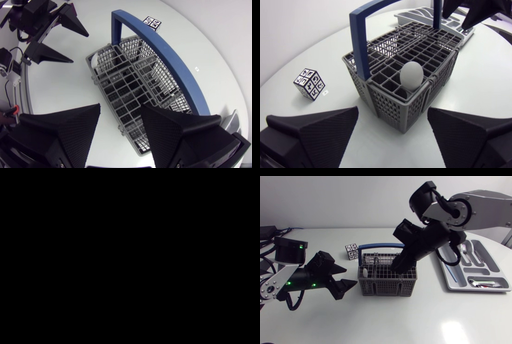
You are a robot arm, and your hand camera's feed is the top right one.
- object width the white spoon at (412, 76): 3 cm.
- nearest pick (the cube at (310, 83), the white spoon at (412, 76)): The white spoon.
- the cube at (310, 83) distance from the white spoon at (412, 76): 27 cm.
